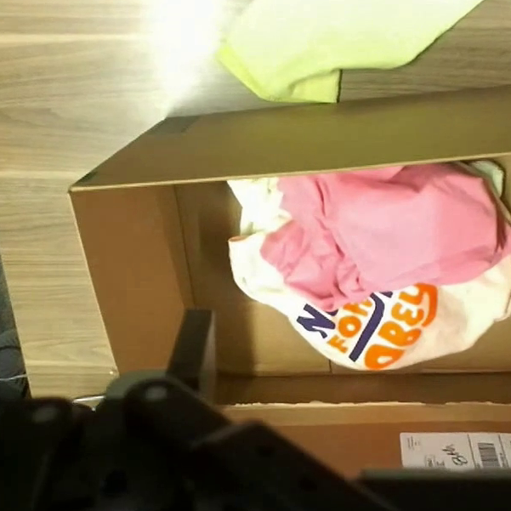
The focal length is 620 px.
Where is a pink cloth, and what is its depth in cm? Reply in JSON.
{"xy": [400, 226], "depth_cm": 64.4}
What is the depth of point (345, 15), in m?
0.652
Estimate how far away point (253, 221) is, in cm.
72.8
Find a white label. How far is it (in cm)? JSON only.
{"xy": [453, 451], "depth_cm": 65.5}
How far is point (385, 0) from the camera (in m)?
0.642
